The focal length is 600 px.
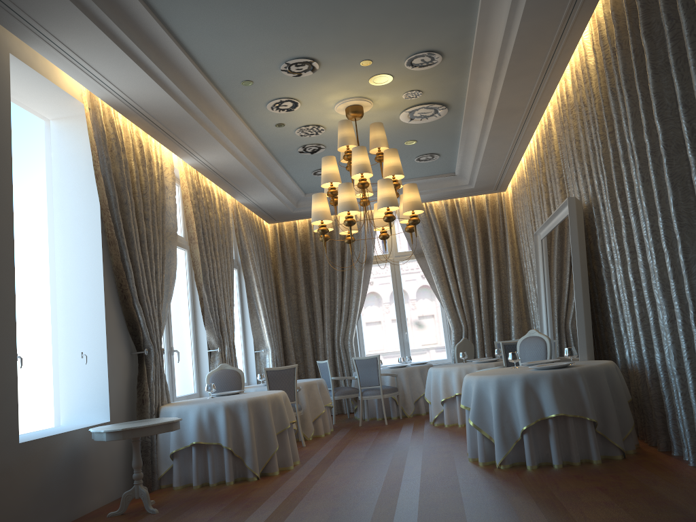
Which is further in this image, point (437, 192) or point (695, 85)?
point (437, 192)

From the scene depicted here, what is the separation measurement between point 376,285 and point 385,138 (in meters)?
11.9

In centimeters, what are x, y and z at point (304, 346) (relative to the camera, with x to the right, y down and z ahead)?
(-89, 173, 1225)

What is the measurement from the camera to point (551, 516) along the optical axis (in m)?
3.90

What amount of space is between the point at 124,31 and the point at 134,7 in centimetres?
23

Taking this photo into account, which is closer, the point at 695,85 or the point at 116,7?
the point at 695,85

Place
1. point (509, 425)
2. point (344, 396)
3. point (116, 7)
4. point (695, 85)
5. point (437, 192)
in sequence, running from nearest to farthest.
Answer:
1. point (695, 85)
2. point (116, 7)
3. point (509, 425)
4. point (344, 396)
5. point (437, 192)

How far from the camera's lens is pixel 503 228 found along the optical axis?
12.3 meters

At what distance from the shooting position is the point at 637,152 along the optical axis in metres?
5.19

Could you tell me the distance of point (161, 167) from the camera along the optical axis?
25.8 feet

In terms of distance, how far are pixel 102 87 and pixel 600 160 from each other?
16.9 ft

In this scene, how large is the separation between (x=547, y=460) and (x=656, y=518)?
1.81m

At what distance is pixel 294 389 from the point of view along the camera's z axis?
27.3 ft

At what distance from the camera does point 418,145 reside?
9588mm

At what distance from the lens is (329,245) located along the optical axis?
12739mm

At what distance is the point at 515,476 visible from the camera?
5.11 metres

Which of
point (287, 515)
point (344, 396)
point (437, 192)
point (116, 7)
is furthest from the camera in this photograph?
point (437, 192)

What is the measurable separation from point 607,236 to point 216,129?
4.77 metres

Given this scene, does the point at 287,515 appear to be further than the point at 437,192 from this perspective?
No

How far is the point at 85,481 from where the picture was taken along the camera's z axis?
5.54 m

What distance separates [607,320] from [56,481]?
5.75 meters

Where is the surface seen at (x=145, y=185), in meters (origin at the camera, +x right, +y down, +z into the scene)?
(-2.42, -0.91, 7.21)

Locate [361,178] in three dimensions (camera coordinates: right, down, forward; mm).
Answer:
(165, -975, 7120)
